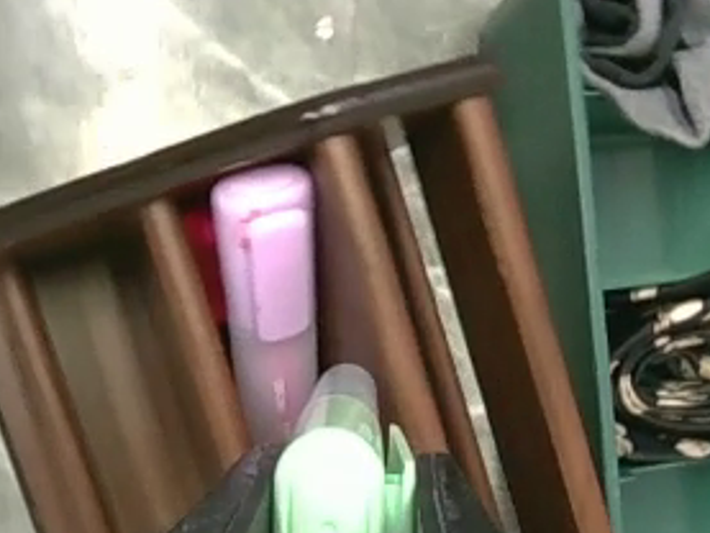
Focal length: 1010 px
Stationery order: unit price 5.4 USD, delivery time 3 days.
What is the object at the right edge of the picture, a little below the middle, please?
A coiled black-and-cream cord
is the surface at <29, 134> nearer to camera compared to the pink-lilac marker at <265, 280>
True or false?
False.
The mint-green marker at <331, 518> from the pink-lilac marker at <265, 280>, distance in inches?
~4.5 inches.
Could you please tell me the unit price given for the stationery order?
The unit price is 5.4 USD.
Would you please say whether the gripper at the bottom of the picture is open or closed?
Closed around an object
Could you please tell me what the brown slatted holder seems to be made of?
It seems to be made of wood.
